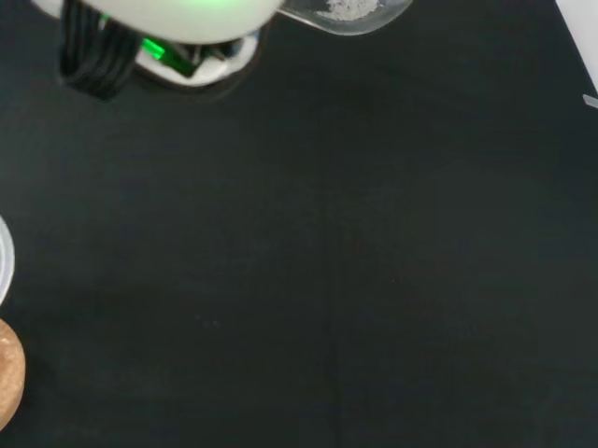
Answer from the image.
Operator: Is the spot at (272, 321) further back in the scene than the spot at (386, 28)? Write 1 for yes and 0 for no.
Robot: 0
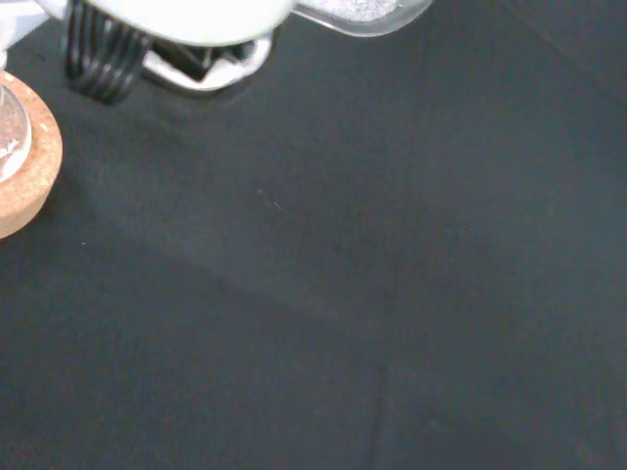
Operator: Is the spot at (581, 298) further back in the scene than the spot at (84, 211)? Write 1 for yes and 0 for no.
Robot: 1
